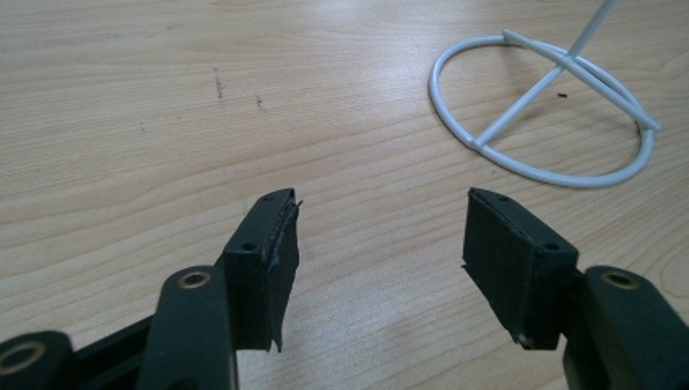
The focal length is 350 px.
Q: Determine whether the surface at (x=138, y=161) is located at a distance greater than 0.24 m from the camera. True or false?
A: False
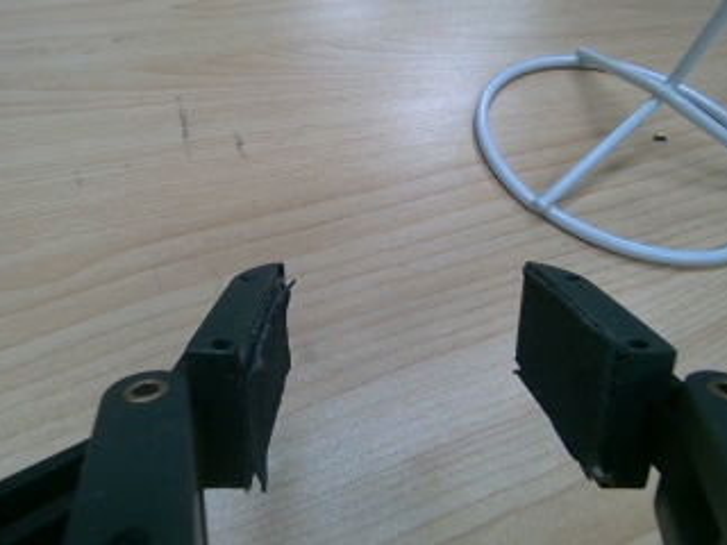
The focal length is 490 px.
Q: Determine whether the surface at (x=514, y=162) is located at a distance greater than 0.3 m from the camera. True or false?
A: False
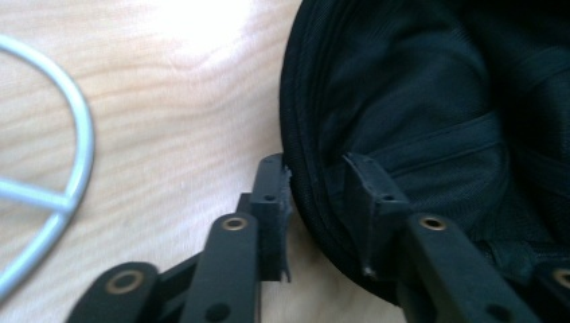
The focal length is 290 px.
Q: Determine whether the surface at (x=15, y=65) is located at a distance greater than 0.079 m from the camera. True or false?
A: True
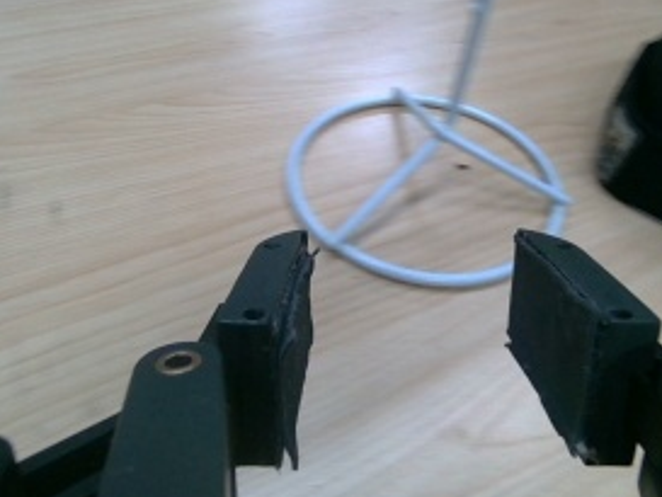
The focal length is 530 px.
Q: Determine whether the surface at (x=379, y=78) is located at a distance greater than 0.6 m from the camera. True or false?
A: False
